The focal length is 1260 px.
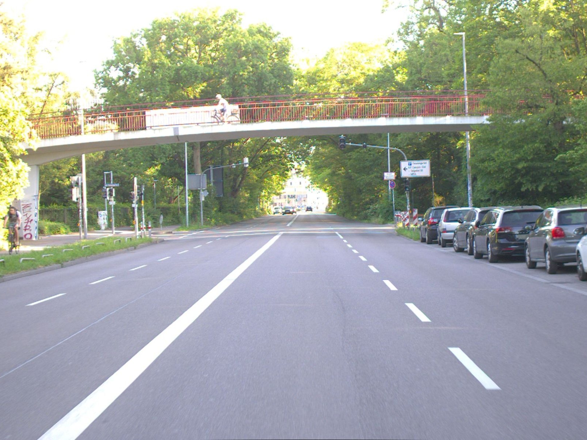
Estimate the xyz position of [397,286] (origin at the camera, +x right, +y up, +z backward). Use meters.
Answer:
(1.91, -1.22, -23.07)

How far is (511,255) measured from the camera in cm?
3318

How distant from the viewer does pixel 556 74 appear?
179 feet

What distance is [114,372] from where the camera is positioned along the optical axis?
11354mm

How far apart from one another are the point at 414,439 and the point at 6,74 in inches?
1750

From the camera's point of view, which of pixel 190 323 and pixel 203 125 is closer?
pixel 190 323

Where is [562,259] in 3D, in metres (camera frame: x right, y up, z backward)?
(5.75, -0.84, -26.76)

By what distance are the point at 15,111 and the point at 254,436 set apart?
4494cm

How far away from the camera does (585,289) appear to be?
73.8 feet

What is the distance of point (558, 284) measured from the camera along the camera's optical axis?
77.9 ft

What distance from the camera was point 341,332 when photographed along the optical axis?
14861mm

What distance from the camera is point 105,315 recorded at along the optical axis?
1767 centimetres

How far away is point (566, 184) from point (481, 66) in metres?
24.1

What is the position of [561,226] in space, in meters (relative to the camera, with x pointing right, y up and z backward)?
(5.76, -0.14, -27.02)

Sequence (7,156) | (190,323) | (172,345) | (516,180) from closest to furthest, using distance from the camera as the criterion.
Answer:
(172,345) → (190,323) → (7,156) → (516,180)

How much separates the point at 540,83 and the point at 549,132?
3.60 metres

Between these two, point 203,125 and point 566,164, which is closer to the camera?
point 566,164

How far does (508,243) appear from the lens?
32603 millimetres

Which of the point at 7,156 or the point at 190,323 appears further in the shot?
the point at 7,156

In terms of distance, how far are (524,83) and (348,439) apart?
155 feet

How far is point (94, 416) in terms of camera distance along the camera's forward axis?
29.6 feet

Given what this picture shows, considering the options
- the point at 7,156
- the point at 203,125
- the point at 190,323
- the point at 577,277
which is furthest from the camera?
the point at 203,125

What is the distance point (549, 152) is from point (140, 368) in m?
48.1
